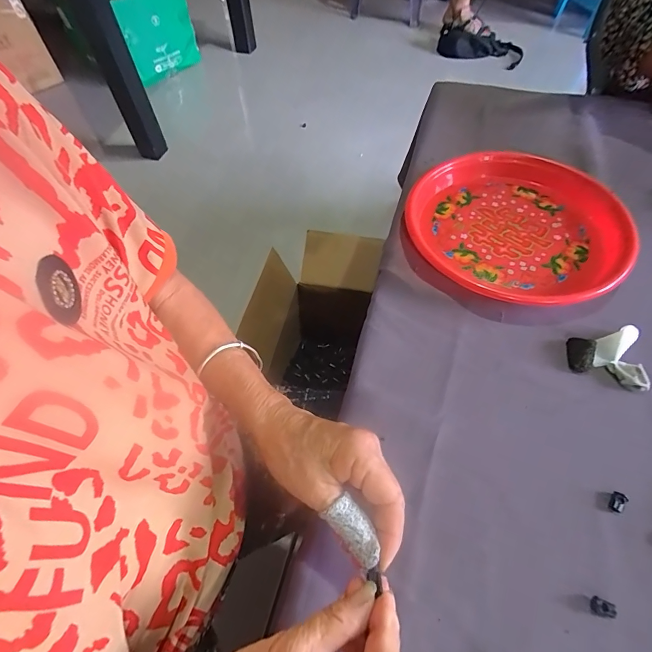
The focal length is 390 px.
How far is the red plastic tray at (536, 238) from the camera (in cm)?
45.1
